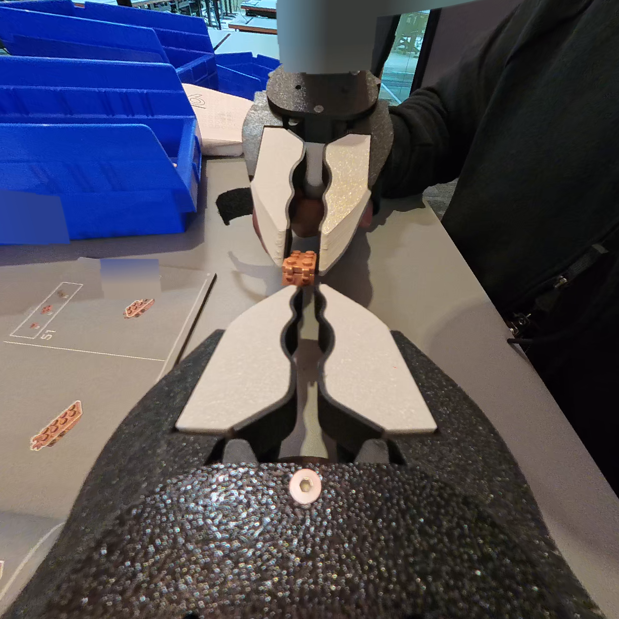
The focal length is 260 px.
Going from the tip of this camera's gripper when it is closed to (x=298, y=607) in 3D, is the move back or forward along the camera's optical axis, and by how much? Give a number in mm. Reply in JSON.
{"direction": "back", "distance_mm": 107}

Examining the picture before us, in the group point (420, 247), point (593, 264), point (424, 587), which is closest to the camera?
point (424, 587)

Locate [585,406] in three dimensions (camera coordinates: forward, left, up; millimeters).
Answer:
(176, -187, -66)

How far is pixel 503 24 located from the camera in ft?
0.89

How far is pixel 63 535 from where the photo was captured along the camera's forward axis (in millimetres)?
46

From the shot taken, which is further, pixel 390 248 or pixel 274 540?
pixel 390 248

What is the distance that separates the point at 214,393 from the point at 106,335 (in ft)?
0.57

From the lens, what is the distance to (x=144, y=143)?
0.20m

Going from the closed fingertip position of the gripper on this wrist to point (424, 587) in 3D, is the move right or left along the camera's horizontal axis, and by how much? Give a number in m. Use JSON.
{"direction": "right", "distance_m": 0.018}

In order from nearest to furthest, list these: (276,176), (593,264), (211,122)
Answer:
(276,176)
(593,264)
(211,122)

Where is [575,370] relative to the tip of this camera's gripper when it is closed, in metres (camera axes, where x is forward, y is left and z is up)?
(0.039, -0.187, -0.054)

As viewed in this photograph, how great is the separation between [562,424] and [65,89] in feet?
1.93

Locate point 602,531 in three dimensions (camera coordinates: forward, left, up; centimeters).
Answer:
(14.4, -16.2, -12.3)

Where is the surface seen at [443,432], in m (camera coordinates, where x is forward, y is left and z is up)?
(0.062, -0.032, -0.030)

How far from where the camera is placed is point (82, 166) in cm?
20.4

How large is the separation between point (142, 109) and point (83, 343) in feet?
1.06

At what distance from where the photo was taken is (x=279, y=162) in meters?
0.15

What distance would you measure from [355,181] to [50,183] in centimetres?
24.5

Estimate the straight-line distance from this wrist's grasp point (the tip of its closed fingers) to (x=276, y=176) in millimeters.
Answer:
70

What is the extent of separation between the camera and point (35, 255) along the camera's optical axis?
243 mm

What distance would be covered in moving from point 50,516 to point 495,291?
1.155 feet

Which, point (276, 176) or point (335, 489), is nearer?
point (335, 489)

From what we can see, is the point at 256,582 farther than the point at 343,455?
No

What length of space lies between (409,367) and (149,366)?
176 millimetres

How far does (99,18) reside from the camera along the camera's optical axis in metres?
0.54

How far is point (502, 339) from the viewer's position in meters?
0.22

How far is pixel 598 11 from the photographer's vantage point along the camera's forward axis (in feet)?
0.59
